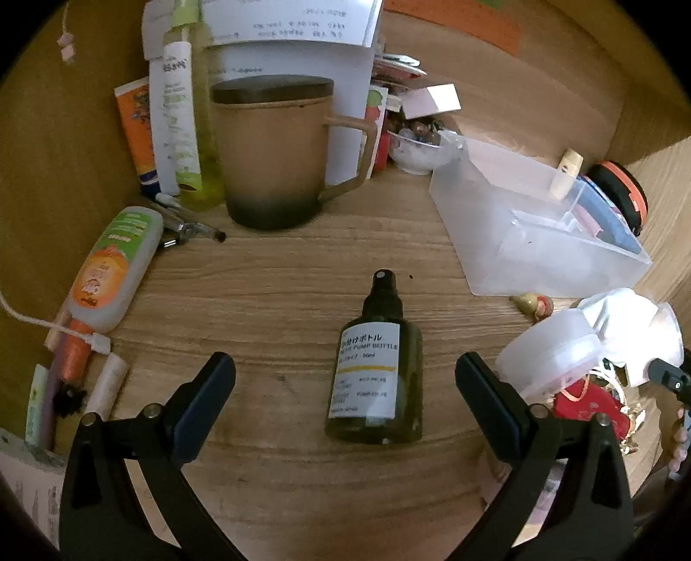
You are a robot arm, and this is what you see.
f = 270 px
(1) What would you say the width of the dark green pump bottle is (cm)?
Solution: 3.7 cm
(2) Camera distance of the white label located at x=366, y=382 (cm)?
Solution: 9.5 cm
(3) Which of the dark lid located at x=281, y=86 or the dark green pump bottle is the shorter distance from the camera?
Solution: The dark green pump bottle
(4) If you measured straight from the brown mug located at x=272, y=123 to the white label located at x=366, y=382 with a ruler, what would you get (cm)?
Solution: 14.9 cm
